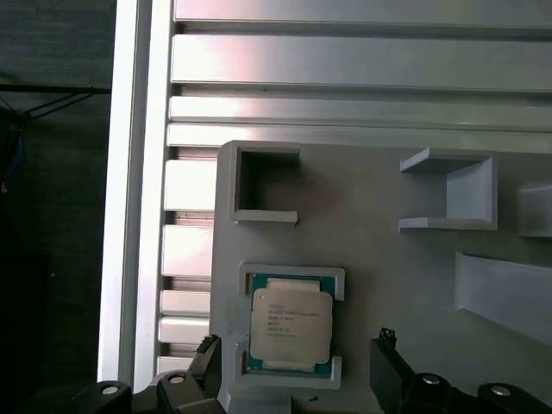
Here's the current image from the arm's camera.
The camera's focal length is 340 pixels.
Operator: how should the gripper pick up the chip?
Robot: gently, by its edges
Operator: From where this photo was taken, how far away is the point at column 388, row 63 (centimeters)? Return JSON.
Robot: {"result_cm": 20.8}
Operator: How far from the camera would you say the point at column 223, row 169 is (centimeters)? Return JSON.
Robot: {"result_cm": 20.3}
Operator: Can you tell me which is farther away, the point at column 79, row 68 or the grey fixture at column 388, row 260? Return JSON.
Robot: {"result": "point at column 79, row 68"}
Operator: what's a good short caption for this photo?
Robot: cpu resting in a grey holder
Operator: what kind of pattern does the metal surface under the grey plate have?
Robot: it has long parallel grooves running across it.
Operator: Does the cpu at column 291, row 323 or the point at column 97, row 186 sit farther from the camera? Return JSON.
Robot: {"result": "point at column 97, row 186"}
